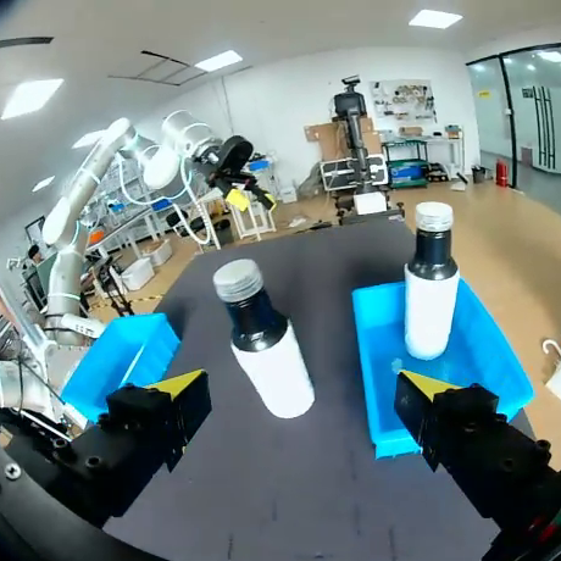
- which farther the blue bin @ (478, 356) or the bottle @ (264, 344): The blue bin.
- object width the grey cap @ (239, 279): 3.9 centimetres.
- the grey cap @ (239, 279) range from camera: 19.8 centimetres.
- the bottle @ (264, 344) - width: 6.2 centimetres.
